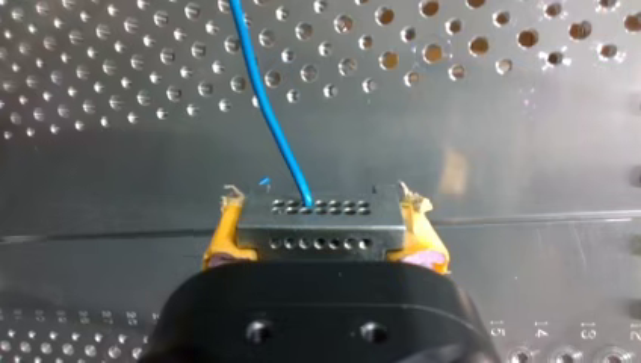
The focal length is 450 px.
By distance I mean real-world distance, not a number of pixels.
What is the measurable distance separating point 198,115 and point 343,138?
8.3 cm

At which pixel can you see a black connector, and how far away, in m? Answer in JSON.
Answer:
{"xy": [318, 224], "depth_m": 0.115}

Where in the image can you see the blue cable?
(269, 106)

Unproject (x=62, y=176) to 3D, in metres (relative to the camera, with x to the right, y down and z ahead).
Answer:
(-0.162, -0.007, 0.288)

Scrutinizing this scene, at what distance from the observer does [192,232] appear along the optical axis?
0.267 metres

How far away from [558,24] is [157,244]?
0.239 metres

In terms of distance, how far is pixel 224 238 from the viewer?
0.118m

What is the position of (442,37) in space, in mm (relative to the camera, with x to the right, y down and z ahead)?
(56, -68, 206)

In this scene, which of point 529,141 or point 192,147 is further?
point 192,147

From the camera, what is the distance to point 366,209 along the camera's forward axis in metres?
0.120

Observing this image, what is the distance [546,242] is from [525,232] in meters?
0.010

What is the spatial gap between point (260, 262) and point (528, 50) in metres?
0.166

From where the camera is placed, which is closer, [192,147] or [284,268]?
[284,268]

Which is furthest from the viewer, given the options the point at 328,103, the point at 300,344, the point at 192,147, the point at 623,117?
the point at 192,147

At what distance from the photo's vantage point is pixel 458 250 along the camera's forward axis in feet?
0.727

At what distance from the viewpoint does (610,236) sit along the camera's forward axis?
20.0cm

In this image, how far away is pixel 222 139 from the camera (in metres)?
0.249

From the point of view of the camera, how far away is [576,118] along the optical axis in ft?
0.642

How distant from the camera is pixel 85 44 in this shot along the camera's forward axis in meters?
0.264
